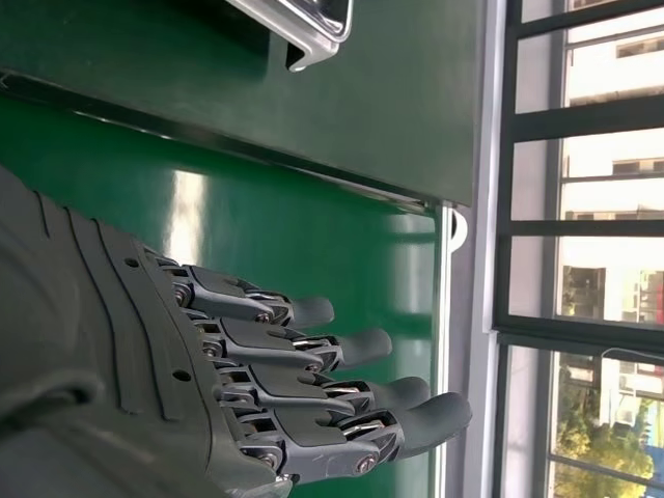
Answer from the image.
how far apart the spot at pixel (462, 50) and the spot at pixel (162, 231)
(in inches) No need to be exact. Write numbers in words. Nineteen inches
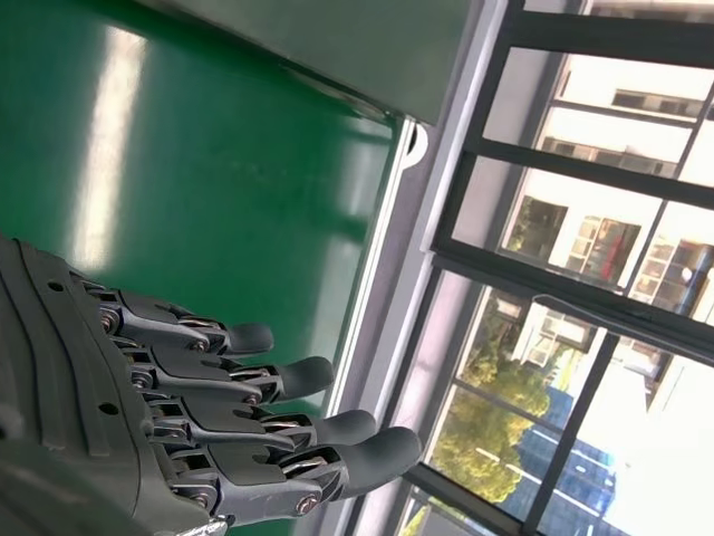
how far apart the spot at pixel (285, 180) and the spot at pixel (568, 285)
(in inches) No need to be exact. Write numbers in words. Eighty-eight inches
